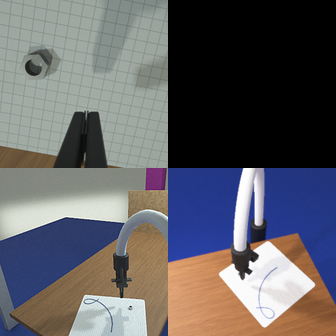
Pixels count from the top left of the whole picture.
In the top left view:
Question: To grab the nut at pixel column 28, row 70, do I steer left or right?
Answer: I'd say left.

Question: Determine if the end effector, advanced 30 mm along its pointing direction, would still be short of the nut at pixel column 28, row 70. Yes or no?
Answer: Yes.

